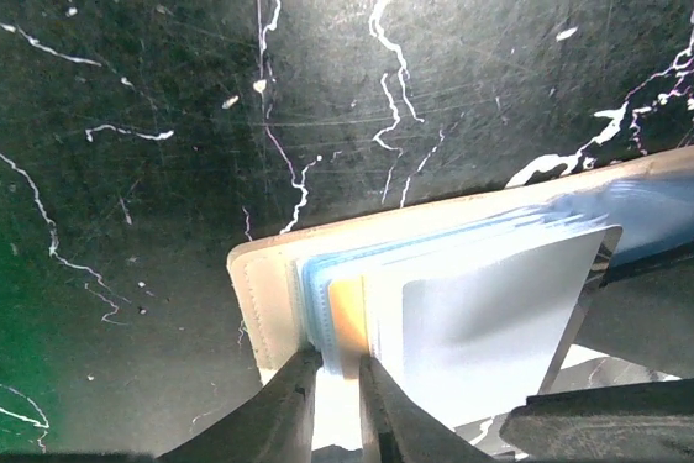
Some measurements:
Keeping the orange-tan card at x=347, y=315 visible while masking the glossy greyish card at x=483, y=321, from which side of the image should a card slide in: right or left?
(A) right
(B) left
=> (A) right
If this photo were mirrored by mistake, on which side of the glossy greyish card at x=483, y=321 would the orange-tan card at x=347, y=315 appear, right or left?
(A) left
(B) right
=> (B) right
